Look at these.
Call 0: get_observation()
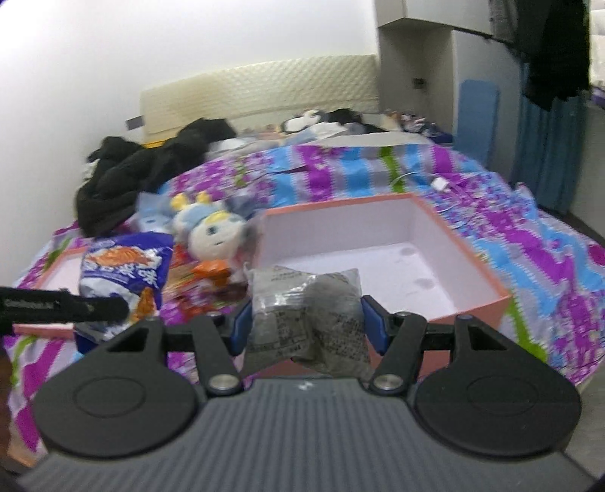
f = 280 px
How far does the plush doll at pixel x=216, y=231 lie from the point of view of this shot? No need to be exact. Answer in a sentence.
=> The distance from the camera to the plush doll at pixel x=216, y=231 is 0.55 meters.
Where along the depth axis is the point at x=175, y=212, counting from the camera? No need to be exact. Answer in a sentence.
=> Along the camera's viewing axis, the point at x=175, y=212 is 0.71 meters out.
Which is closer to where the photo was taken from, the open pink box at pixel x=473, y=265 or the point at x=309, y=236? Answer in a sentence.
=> Of the open pink box at pixel x=473, y=265 and the point at x=309, y=236, nearest the camera position is the open pink box at pixel x=473, y=265.
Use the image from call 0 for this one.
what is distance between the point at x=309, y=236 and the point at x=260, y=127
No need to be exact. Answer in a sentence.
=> A straight line from the point at x=309, y=236 to the point at x=260, y=127 would be 1.64 meters long.
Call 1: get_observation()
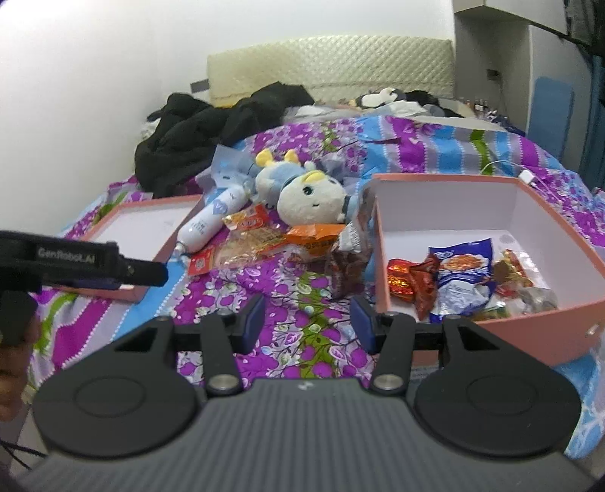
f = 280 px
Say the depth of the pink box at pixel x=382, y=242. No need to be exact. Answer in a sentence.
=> The distance from the camera to the pink box at pixel x=382, y=242 is 0.30 meters.
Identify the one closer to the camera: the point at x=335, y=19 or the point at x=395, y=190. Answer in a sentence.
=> Of the point at x=335, y=19 and the point at x=395, y=190, the camera is closer to the point at x=395, y=190.
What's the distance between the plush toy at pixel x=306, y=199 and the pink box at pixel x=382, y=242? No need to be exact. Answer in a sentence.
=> Going straight from the plush toy at pixel x=306, y=199 to the pink box at pixel x=382, y=242 covers 0.23 meters.
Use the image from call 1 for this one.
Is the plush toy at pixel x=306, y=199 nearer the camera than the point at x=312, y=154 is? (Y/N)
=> Y.
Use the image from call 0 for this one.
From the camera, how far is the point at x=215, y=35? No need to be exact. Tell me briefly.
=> The point at x=215, y=35 is at a depth of 1.65 meters.
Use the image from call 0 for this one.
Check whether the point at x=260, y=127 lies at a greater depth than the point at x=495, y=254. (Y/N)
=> Y.
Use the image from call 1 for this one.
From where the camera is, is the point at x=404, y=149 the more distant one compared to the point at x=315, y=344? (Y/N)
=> Y.
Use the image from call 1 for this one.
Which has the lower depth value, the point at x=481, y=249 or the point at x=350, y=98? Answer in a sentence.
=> Depth-wise, of the point at x=481, y=249 and the point at x=350, y=98, the nearer is the point at x=481, y=249.
